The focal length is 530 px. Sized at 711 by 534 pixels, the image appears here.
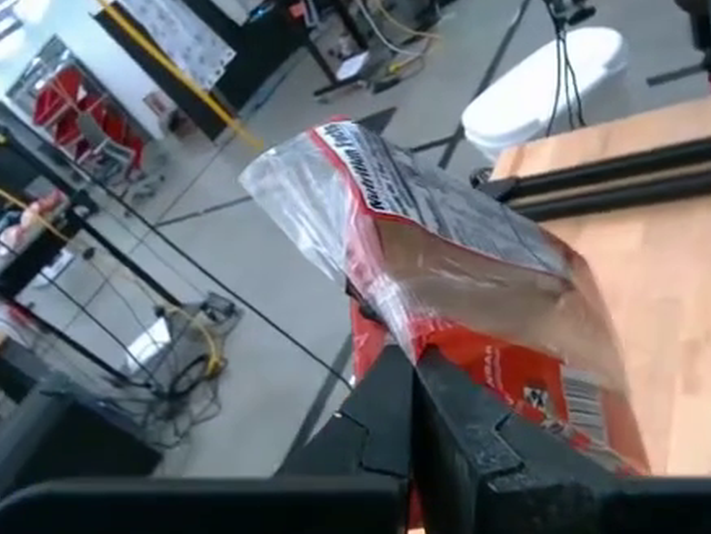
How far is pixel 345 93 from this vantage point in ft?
14.901

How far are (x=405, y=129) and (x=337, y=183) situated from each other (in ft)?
10.792

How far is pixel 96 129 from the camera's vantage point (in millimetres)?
4289

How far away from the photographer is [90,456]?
2073mm

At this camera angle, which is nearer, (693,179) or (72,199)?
(693,179)

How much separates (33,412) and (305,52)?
474.8 cm

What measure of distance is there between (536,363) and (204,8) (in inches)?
214.19

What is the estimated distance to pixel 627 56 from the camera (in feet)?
4.075

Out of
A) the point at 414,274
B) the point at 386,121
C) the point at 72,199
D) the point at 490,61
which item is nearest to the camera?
the point at 414,274

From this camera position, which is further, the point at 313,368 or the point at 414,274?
the point at 313,368

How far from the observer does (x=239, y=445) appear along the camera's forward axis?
7.087 ft

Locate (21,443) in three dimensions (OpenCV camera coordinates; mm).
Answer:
(-1197, 635, 1891)

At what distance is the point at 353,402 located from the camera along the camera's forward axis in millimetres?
76

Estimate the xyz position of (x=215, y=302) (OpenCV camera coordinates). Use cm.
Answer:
(-78.9, 19.9, 299.8)

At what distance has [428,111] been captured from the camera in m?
3.265

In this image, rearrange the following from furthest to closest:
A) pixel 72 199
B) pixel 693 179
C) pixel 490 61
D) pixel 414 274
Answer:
pixel 490 61 > pixel 72 199 > pixel 693 179 > pixel 414 274

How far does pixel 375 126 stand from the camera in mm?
3622

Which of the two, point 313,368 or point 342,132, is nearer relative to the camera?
point 342,132

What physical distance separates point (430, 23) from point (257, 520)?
4.799 meters

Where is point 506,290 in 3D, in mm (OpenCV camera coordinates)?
(34, 5, 118)

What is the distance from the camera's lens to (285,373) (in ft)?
7.632

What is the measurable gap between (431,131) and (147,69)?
2.756m

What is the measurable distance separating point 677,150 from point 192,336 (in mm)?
2697
